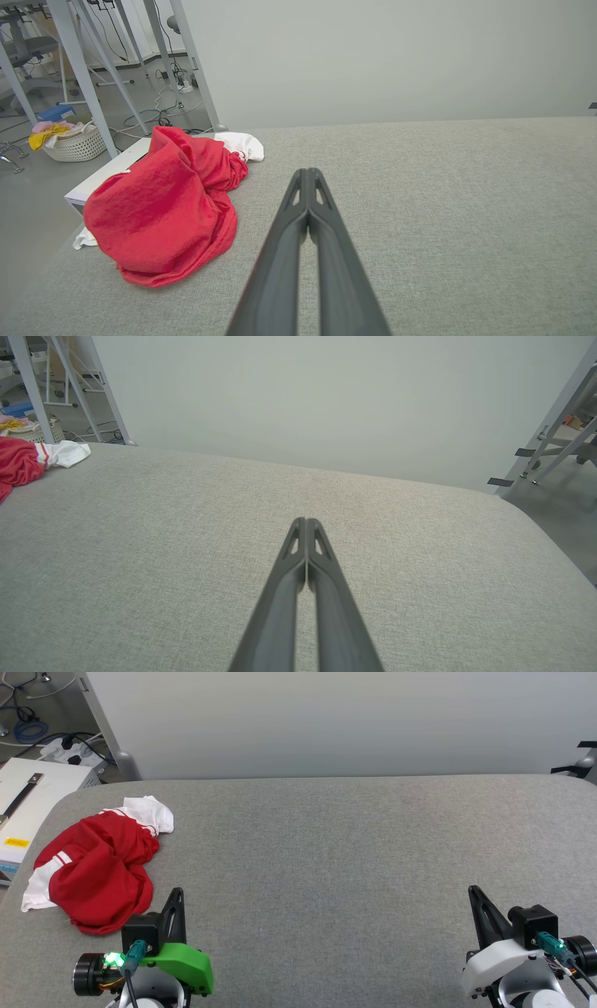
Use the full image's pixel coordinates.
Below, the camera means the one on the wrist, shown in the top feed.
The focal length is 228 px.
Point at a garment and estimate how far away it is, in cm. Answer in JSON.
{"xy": [163, 210], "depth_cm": 22.4}
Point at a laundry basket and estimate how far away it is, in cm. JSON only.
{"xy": [75, 142], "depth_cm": 103.0}
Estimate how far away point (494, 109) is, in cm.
65.2
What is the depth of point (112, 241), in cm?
19.8
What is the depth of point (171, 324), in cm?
20.0
